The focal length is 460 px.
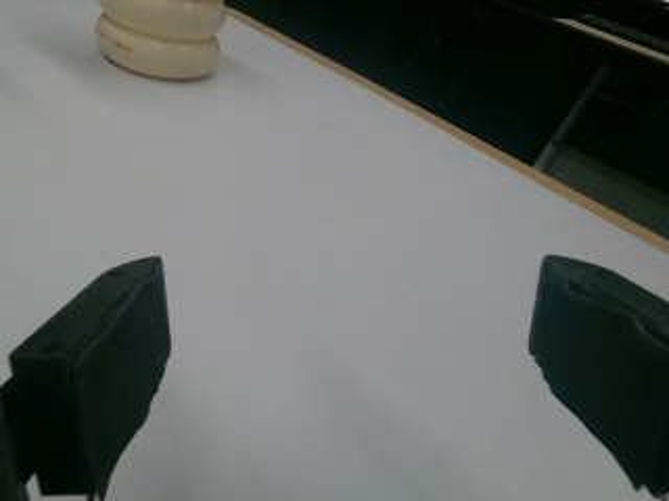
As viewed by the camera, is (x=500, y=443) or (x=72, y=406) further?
(x=500, y=443)

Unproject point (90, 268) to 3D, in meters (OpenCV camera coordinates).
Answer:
(-0.107, 0.008, 0.193)

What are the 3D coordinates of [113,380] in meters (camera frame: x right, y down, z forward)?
(-0.034, 0.020, 0.069)

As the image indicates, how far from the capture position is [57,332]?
64mm

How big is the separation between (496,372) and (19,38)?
0.427 metres

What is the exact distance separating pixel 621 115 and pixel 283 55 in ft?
4.657

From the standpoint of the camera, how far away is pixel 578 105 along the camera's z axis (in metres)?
1.518

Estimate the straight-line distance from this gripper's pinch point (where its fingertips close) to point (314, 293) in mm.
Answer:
115

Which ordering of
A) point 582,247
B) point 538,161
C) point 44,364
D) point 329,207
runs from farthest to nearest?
point 538,161 > point 582,247 > point 329,207 > point 44,364

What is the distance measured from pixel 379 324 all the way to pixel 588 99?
1.583 m

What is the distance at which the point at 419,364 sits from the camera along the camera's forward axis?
0.211 m

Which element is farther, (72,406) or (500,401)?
(500,401)

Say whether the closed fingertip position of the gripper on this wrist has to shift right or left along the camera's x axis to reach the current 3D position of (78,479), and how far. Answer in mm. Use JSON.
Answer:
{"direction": "left", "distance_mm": 39}

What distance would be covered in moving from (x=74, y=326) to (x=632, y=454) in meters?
0.091

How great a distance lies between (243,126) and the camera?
0.350m

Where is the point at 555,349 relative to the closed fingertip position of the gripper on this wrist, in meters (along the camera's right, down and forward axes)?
(0.042, 0.011, -0.020)

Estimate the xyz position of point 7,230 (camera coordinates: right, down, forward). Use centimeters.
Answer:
(-14.8, -0.9, 19.5)

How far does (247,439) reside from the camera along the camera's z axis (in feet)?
0.513

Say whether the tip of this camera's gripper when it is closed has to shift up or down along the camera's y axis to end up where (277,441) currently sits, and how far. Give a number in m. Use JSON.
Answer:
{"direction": "down", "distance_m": 0.059}

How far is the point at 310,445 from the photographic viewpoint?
0.162 meters

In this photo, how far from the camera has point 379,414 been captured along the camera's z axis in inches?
7.17

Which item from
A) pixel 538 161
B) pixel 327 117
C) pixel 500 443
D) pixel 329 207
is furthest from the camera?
pixel 538 161

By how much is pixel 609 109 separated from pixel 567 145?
0.516ft

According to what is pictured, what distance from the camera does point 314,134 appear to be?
14.80 inches

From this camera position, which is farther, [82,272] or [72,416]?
[82,272]

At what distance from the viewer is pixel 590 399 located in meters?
0.085

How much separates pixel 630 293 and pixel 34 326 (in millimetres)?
183
